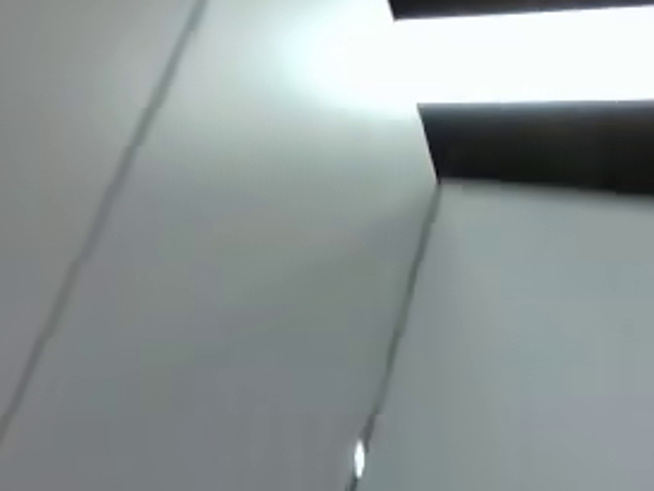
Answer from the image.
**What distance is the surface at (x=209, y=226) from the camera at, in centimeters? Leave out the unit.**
84.1

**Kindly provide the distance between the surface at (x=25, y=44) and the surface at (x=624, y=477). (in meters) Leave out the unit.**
0.562

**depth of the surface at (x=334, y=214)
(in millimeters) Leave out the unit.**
1024

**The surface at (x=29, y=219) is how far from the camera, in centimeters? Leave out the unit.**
66.4

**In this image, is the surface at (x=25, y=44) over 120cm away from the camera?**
no

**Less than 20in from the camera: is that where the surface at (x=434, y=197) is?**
no

